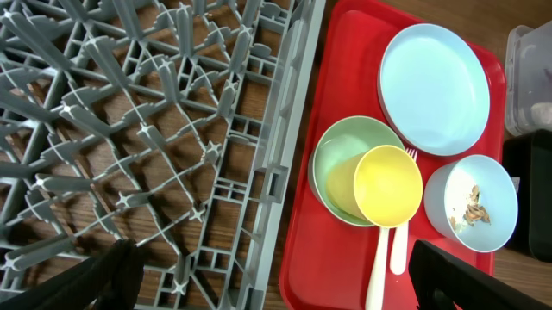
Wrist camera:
From the viewpoint of someone looking out from the camera, is the yellow cup at pixel (374, 185) on their right or left?
A. right
B. left
=> A
Would the thin white utensil at pixel (399, 250) have a smaller row number than the yellow cup at pixel (374, 185) in an image array where row 0 is the top?
A. yes
B. no
=> B
